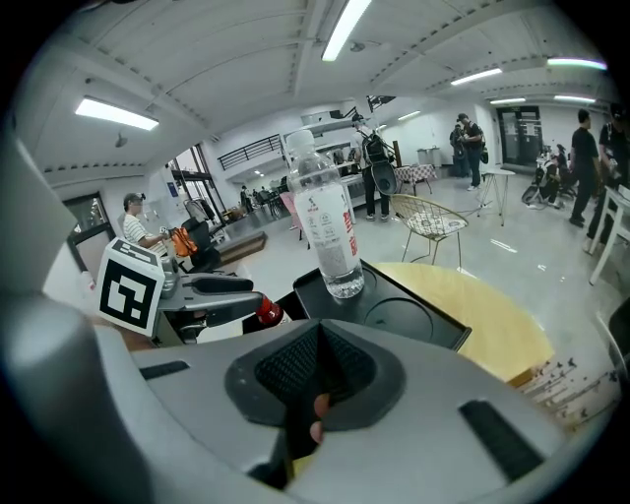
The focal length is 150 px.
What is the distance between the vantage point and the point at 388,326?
160 mm

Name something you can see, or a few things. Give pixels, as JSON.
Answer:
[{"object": "tall clear water bottle", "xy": [326, 222]}, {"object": "small bottle", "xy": [268, 312]}]

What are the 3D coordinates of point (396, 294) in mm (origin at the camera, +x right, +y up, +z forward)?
(112, -67, 195)

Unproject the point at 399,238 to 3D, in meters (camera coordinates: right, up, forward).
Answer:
(1.039, 0.124, 1.785)

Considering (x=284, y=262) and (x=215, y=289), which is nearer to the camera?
(x=215, y=289)

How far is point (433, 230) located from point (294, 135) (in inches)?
40.99

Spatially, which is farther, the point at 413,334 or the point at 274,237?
the point at 274,237

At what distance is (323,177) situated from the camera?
154mm

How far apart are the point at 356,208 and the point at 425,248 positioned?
2092 millimetres

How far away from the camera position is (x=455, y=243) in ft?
4.345

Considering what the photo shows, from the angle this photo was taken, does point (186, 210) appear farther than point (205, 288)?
Yes

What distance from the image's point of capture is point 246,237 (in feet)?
11.191

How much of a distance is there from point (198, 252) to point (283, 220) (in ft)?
6.842

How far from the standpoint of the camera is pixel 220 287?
196 millimetres

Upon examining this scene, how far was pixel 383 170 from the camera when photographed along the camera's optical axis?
1.797 metres

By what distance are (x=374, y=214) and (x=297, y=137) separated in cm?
255.1

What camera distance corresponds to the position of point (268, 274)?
203.5 cm

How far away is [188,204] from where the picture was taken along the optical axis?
379.2 centimetres
